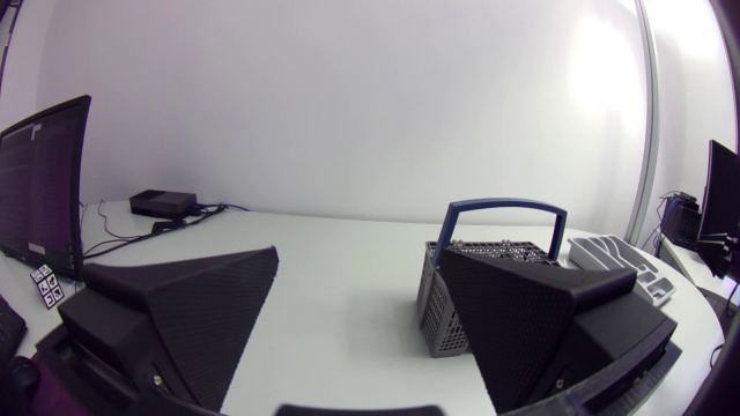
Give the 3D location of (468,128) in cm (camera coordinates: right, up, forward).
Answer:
(33.8, 18.4, 74.5)

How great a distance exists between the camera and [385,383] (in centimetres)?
25.9

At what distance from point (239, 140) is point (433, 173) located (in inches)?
23.90

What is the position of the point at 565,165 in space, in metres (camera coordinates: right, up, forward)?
(0.795, 0.087, 0.775)

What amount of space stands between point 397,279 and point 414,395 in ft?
0.892

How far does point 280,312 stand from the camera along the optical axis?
375 mm

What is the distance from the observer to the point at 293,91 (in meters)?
0.713

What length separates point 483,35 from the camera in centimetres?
66.3

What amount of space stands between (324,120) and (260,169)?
0.248 metres

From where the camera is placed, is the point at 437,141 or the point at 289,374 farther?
the point at 437,141

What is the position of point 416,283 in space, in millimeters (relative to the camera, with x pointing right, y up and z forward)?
(114, -188, 485)

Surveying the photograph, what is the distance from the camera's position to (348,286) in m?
0.468

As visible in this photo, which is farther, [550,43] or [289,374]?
[550,43]

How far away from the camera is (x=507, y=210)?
817mm

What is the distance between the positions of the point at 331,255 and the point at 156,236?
483 millimetres

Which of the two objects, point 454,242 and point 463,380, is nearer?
point 463,380

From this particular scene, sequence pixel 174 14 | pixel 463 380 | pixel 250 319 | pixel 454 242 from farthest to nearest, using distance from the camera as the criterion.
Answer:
pixel 174 14, pixel 454 242, pixel 463 380, pixel 250 319

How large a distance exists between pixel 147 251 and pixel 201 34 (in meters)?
0.691

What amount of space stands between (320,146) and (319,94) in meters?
0.153

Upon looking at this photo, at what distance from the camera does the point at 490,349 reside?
61 millimetres

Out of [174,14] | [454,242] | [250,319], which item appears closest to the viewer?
[250,319]

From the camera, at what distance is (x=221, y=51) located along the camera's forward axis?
66.9 cm

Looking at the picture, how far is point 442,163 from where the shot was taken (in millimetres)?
772
